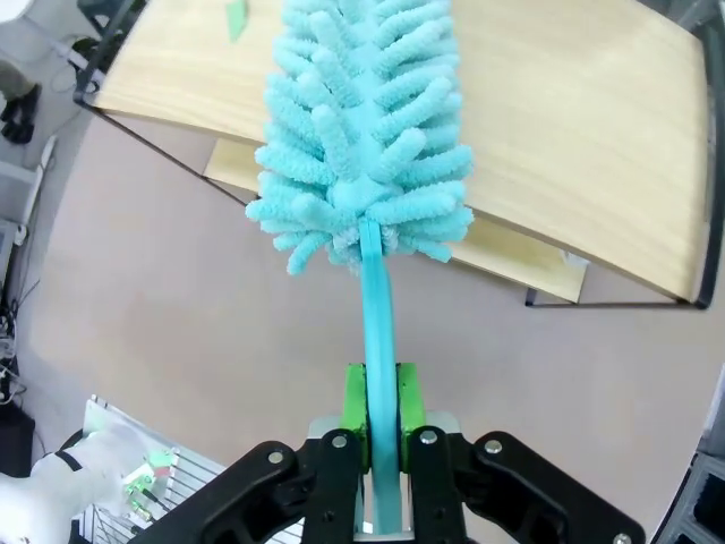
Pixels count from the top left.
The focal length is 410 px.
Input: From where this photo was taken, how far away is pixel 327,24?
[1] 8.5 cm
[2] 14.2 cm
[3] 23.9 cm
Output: 2
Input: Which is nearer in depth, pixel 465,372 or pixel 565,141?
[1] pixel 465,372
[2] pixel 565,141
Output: 2
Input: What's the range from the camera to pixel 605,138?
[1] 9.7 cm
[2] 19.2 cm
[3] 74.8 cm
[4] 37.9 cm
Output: 2
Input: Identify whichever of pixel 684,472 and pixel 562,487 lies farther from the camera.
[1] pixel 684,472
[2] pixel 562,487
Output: 1
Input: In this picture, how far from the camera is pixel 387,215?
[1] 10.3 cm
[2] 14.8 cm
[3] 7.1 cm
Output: 2
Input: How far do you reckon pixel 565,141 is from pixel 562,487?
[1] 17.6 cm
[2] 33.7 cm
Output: 1
